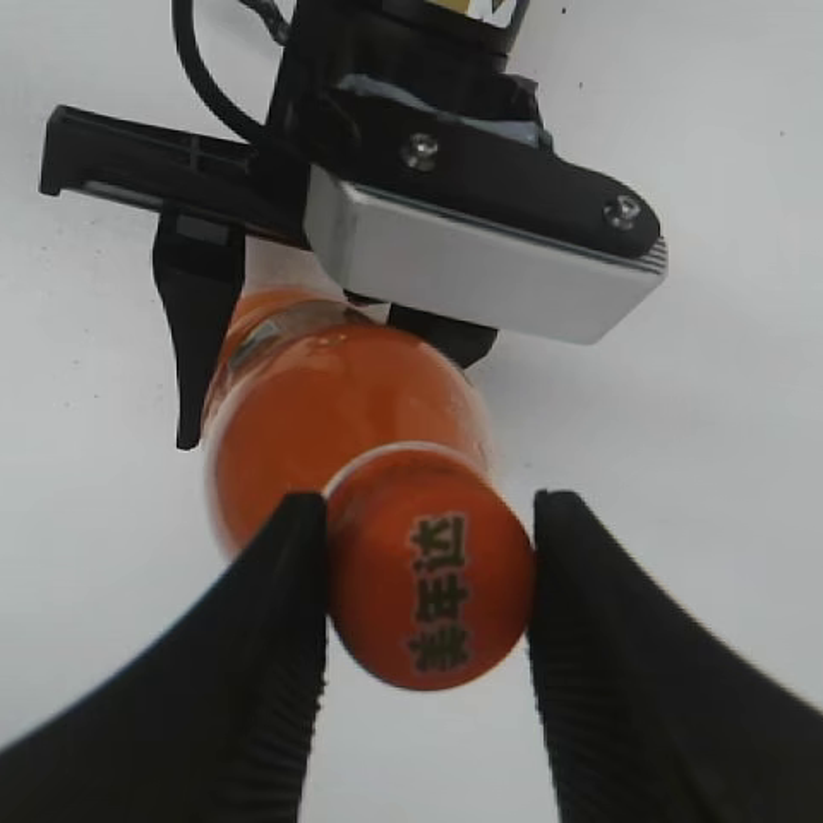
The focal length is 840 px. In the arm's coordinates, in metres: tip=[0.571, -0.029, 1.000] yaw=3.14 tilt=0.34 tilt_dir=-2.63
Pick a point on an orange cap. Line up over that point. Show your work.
Orange cap: at (429, 587)
Spot straight below the gripper: (433, 558)
Gap right in the picture ≈ -0.004 m
Gap up in the picture ≈ 0.002 m
Picture right, in the arm's axes = (cos(yaw), sin(yaw)) = (cos(3.14), sin(3.14)) = (-1.000, 0.002)
Picture up, in the arm's axes = (-sin(yaw), cos(yaw)) = (-0.002, -1.000)
Move = gap right × picture right + gap up × picture up = -0.004 × (-1.000, 0.002) + 0.002 × (-0.002, -1.000) = (0.004, -0.002) m
New position = tip + move = (0.571, -0.029) + (0.004, -0.002) = (0.575, -0.031) m
Length of the move = √(0.004² + (-0.002)²) = 0.004 m
Lined up before moving (within 0.02 m)? 0.004 < 0.02, so yes
